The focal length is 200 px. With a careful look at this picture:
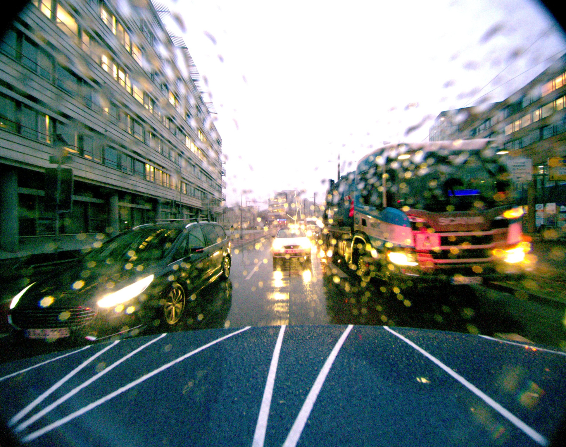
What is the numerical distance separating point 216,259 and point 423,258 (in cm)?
447

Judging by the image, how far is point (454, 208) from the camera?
144 inches

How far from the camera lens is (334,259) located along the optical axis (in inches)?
303

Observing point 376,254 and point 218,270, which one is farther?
point 218,270

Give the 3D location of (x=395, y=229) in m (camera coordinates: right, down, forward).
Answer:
(1.94, 0.07, 3.47)

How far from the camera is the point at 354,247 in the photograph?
17.4 ft

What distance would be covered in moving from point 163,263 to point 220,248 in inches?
96.5

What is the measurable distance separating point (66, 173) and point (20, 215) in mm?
4036

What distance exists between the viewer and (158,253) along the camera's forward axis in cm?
479

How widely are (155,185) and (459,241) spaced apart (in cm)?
2263

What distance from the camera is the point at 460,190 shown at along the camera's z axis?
439cm

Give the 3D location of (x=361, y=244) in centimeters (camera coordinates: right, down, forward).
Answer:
(183, 45, 468)

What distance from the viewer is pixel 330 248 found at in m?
8.45

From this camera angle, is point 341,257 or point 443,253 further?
point 341,257

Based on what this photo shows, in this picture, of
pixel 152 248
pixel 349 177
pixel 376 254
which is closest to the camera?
pixel 376 254

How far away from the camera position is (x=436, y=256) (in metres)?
3.36

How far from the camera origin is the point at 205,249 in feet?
15.8

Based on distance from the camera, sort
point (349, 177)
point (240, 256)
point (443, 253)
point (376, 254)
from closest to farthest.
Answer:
point (443, 253), point (376, 254), point (349, 177), point (240, 256)

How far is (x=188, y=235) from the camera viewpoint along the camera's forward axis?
4064 mm

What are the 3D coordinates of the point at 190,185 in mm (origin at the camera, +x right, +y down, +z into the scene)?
(-13045, -5661, 27726)

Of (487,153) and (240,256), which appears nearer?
(487,153)

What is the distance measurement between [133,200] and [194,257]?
19067 millimetres

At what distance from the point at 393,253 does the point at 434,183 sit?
278cm
